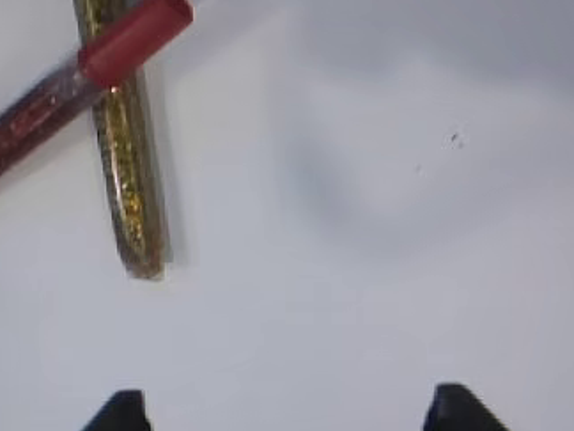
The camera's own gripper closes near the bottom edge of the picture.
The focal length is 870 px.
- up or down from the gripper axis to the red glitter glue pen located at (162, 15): Up.
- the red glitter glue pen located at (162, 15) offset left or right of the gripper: 2.8cm left.
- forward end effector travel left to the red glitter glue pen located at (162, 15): 12.7cm.
